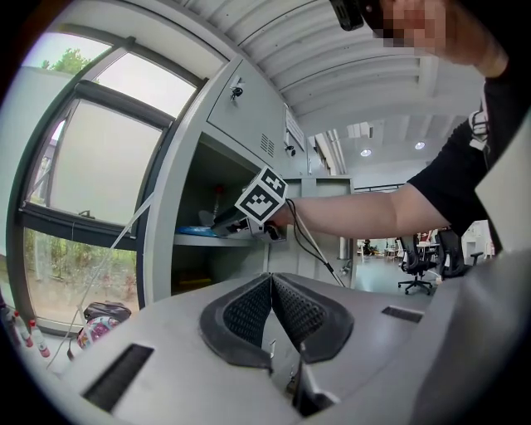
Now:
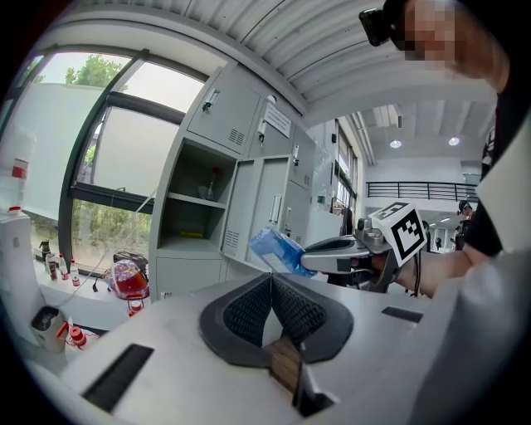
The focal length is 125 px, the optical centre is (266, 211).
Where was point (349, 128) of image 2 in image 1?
[324, 140]
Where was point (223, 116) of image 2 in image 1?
[251, 114]
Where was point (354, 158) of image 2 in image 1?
[328, 168]
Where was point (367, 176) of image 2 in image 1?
hidden
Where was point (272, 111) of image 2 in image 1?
[290, 120]
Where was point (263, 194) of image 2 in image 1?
hidden
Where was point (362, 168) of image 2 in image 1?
hidden
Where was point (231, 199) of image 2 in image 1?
hidden
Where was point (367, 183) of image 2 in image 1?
hidden
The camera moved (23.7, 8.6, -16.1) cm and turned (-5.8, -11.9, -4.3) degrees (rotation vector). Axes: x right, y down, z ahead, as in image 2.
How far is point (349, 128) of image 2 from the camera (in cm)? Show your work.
Same point in image 1: (324, 140)
Lens distortion: too large to triangulate
Estimated depth ~ 339.4 cm
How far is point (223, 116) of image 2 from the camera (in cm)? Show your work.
Same point in image 1: (251, 114)
Lens distortion: too large to triangulate
Estimated depth ~ 46.5 cm
